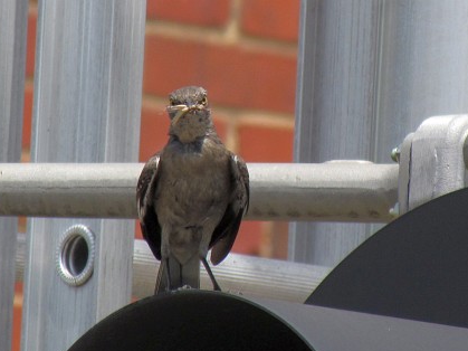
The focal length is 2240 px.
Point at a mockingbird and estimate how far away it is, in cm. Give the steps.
Position in the image: (190, 196)
Edge pixels: (185, 285), (197, 88)
Apparent size = sqrt((197 - 185)^2 + (285 - 88)^2) = 197 px
Physical size ≈ 16.0 cm
Distance = focal length * physical size / apparent size = 2240 * 16.0 / 197 = 181.9 cm
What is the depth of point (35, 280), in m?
1.335
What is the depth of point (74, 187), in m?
1.269
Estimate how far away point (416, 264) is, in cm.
119.6
